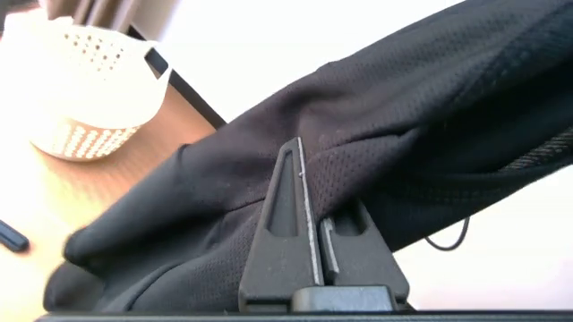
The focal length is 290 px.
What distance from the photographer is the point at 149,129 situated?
128.6 cm

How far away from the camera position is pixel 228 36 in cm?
119.2

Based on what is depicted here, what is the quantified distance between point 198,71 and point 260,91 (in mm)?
311

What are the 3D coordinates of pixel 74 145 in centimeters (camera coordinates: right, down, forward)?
(-67.1, -4.8, 91.8)

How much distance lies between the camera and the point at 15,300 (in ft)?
2.53

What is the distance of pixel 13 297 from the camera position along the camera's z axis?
30.47 inches

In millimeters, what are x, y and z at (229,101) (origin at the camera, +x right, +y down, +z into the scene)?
(-271, -290, 1426)

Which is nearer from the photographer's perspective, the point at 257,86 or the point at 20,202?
the point at 20,202

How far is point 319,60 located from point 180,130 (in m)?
0.73

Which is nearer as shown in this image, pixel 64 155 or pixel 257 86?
pixel 64 155

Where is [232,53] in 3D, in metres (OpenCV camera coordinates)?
(-0.225, -0.458, 1.238)

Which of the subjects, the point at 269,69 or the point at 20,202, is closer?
the point at 20,202

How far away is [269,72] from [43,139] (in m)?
0.84

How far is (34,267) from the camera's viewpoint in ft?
2.71

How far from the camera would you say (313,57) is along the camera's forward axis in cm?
114.9

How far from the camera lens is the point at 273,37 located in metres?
1.15

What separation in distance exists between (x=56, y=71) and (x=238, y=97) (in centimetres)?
69.4

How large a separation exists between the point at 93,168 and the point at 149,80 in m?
0.38

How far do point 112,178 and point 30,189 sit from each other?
237mm

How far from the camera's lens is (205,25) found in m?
1.19

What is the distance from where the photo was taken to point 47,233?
34.69 inches
